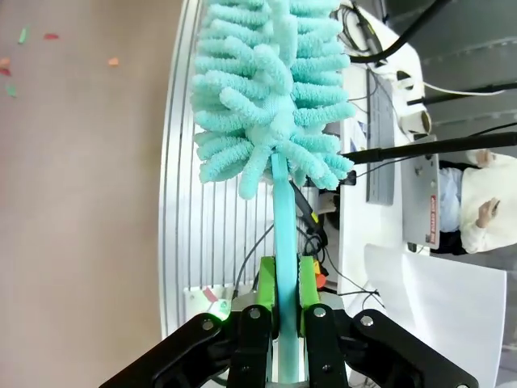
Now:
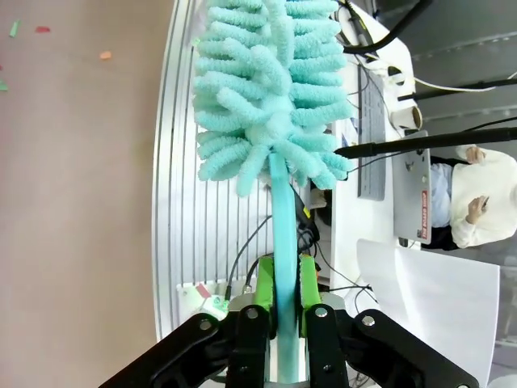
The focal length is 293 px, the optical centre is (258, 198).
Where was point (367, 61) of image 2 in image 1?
[375, 65]
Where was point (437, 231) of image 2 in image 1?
[446, 236]
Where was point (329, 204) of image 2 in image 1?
[337, 209]
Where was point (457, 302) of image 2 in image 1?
[464, 308]
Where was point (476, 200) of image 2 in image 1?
[487, 204]
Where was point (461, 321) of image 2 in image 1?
[468, 327]
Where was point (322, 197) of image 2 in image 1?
[332, 202]
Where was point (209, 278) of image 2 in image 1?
[216, 282]
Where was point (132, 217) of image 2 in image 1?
[140, 221]
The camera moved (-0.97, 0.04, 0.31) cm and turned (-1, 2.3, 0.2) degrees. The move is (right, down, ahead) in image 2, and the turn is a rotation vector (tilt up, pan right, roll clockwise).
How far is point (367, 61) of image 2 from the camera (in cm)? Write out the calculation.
In image 1: (375, 65)
Lens distortion: too large to triangulate
Depth by eye ≈ 89.5 cm
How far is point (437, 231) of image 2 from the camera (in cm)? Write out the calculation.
In image 1: (446, 236)
Lens distortion: too large to triangulate
Depth by eye ≈ 136.4 cm
